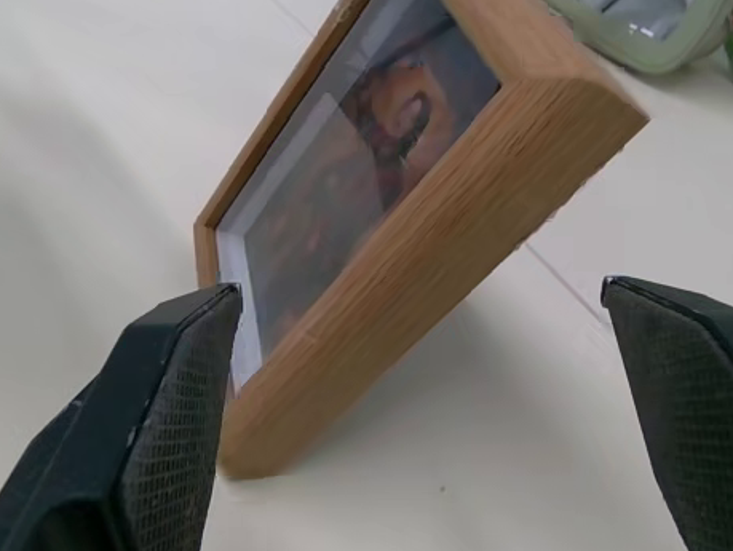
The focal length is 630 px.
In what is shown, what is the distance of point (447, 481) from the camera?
0.733ft

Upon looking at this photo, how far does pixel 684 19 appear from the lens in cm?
48.2

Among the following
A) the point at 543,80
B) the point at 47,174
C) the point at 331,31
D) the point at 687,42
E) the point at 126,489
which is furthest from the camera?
the point at 687,42

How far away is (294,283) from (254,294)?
3.0 cm

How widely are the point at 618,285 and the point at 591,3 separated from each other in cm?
48.0

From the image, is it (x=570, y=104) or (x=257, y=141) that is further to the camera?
(x=257, y=141)

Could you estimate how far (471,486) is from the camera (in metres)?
0.223

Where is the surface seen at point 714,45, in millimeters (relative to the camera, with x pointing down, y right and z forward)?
(-186, 282, 498)

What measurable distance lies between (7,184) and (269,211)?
0.424 ft

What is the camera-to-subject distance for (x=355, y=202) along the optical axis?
0.191 meters

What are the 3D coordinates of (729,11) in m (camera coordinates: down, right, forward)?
(-0.203, 0.280, 0.473)

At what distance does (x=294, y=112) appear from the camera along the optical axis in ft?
0.823

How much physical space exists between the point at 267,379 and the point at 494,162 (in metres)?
0.093

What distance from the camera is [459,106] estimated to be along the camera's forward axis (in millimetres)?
150

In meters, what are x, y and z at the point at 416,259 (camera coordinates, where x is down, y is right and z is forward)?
(-0.004, 0.012, 0.148)

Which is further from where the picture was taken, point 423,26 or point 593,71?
point 423,26

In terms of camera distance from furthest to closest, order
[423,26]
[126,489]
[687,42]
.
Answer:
[687,42] > [423,26] > [126,489]

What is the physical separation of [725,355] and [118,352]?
0.069 m

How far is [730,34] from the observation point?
0.502 m

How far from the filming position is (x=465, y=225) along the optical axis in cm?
14.2

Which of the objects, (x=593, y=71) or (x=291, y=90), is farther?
(x=291, y=90)

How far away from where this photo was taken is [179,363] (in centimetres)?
7.3

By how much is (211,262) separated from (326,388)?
0.101m
